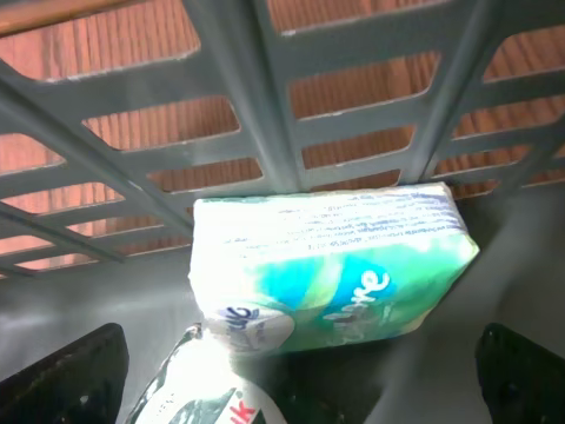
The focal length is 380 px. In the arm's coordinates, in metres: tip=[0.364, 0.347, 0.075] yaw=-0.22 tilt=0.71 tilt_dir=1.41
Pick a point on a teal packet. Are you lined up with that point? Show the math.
Teal packet: at (325, 269)
Spot straight below the gripper: (298, 343)
Error right in the image: about 0.008 m
Error up in the image: about 0.019 m
Image right, in the arm's axes = (cos(yaw), sin(yaw)) = (cos(-0.22), sin(-0.22)) = (0.976, -0.218)
Image up, in the arm's axes = (-sin(yaw), cos(yaw)) = (0.218, 0.976)
Move = error right * image right + error up * image up = 0.008 * (0.976, -0.218) + 0.019 * (0.218, 0.976) = (0.012, 0.017) m
New position = tip + move = (0.364, 0.347) + (0.012, 0.017) = (0.376, 0.364) m
Length of the move = sqrt(0.012^2 + 0.017^2) = 0.021 m
Lined up (within 0.02 m)? 0.021 >= 0.02, so no
